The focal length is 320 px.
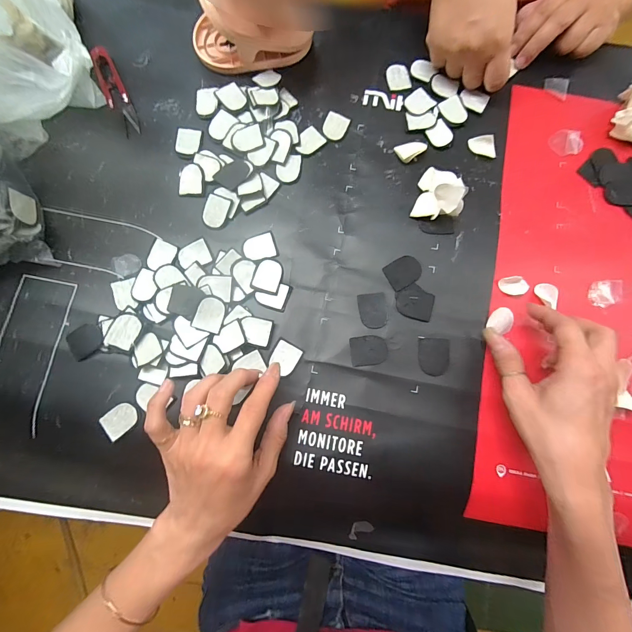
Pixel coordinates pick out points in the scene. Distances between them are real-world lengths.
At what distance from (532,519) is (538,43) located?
1.535ft

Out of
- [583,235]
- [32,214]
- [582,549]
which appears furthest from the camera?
[583,235]

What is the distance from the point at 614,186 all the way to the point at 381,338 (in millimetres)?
293

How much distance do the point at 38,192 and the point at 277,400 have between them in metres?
0.309

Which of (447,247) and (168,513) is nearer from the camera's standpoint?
(168,513)

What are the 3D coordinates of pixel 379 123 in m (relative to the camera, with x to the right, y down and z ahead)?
(0.067, -0.204, 0.344)

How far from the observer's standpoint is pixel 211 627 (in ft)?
1.179

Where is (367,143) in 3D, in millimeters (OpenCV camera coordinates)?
(54, -182, 341)

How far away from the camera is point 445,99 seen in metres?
0.346

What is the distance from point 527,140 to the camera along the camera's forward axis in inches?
13.53

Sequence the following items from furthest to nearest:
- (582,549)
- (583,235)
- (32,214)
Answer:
(583,235), (32,214), (582,549)

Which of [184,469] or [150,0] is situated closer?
[184,469]

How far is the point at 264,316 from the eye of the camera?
307mm

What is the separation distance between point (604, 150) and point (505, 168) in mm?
109

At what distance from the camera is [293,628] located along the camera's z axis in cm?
31.7

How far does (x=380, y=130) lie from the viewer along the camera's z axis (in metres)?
0.343

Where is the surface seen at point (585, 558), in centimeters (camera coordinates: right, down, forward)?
(18.8, 16.9, 22.7)

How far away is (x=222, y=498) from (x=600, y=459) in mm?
267

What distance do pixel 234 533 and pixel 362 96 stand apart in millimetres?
488

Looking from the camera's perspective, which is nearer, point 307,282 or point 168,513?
point 168,513

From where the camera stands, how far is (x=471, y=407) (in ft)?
0.981

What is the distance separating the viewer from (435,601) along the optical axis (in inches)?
14.09

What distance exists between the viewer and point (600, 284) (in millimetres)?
320
